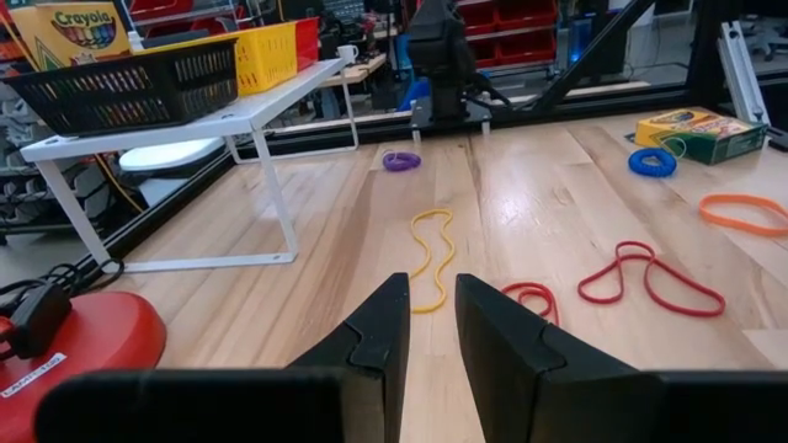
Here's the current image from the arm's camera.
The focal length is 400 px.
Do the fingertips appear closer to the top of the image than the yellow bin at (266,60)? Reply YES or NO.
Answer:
NO.
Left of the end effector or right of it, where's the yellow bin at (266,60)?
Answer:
Looks like left.
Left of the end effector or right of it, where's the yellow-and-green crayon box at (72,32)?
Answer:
Looks like left.
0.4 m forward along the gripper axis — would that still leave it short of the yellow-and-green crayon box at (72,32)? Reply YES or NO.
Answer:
NO.
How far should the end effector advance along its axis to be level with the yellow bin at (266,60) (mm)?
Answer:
Still 332 mm.
